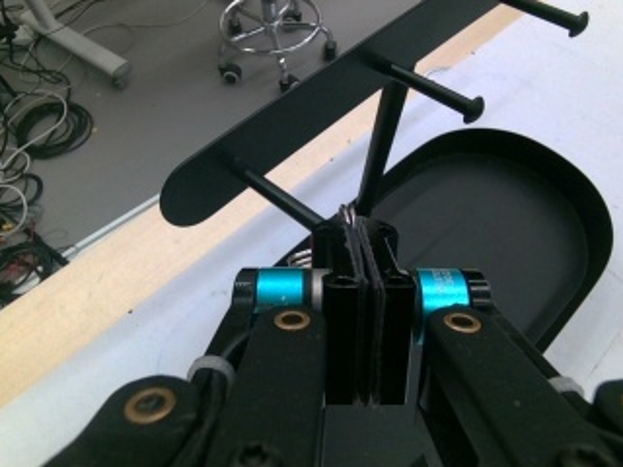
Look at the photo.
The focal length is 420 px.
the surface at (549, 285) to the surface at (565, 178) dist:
9 cm
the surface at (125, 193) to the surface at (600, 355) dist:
118 cm
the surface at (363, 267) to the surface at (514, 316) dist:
24 cm
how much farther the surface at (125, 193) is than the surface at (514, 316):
91 cm
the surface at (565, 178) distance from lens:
33 cm
